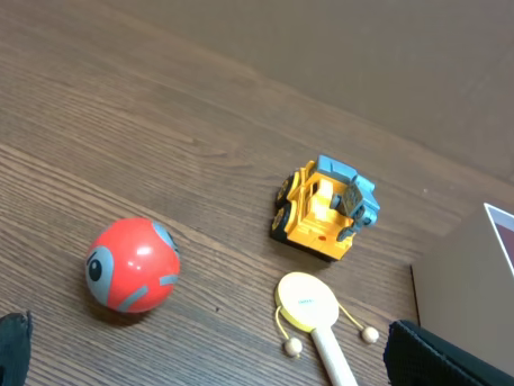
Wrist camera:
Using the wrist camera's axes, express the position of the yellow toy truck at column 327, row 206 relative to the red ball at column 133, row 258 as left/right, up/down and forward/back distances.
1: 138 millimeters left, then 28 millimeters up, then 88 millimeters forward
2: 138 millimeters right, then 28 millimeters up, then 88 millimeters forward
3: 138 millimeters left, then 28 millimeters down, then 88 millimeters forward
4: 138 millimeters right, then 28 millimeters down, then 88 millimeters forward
2
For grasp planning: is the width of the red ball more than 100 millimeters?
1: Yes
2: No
2
